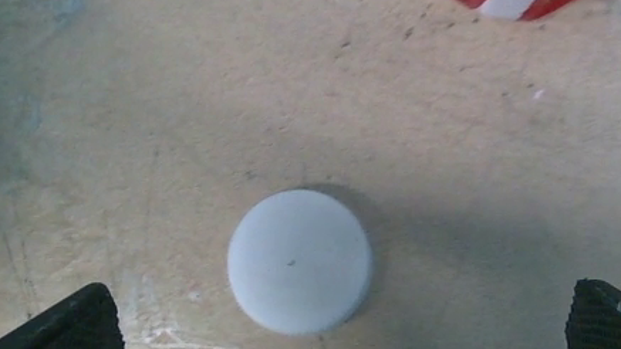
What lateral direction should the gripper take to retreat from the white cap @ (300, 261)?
Right.
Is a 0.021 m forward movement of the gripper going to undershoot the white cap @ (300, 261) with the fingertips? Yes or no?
Yes.
